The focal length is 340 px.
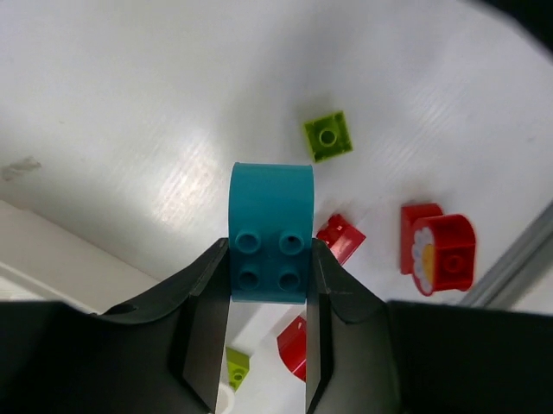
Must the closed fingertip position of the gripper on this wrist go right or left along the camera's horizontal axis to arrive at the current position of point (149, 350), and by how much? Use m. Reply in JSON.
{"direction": "left", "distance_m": 0.017}

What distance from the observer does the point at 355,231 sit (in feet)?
0.871

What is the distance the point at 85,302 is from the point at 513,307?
14.62 inches

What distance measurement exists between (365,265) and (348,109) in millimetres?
138

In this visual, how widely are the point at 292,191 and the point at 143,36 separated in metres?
0.195

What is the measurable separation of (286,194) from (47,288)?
166 mm

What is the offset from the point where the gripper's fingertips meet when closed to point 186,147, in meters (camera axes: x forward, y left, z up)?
(0.117, 0.065, 0.066)

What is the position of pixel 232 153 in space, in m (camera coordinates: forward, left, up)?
(0.271, 0.035, 0.045)

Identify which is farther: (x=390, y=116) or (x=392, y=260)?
(x=392, y=260)

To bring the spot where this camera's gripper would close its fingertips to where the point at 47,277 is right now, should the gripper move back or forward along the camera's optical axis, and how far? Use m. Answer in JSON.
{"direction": "forward", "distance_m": 0.058}

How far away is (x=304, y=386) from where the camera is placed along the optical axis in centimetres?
33.7

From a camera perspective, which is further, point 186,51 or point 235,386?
point 235,386

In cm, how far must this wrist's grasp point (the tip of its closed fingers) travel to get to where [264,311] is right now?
17.8

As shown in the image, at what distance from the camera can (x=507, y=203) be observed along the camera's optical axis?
0.305 m

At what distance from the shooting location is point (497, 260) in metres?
0.320

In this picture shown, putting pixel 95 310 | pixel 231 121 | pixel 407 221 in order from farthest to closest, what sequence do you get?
pixel 407 221, pixel 231 121, pixel 95 310

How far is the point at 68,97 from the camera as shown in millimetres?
249

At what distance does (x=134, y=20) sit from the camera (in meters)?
0.240

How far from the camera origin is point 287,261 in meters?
0.130

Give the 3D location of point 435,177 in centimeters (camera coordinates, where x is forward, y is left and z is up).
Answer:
(29.2, -13.8, 2.8)

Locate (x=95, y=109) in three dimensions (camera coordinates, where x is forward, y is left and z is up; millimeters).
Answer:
(253, 136, 75)

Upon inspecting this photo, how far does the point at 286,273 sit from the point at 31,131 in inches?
9.46

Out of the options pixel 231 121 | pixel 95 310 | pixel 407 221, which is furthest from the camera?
pixel 407 221

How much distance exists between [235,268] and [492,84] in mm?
271

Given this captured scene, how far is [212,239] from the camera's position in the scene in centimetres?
28.8

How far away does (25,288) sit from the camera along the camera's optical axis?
190mm
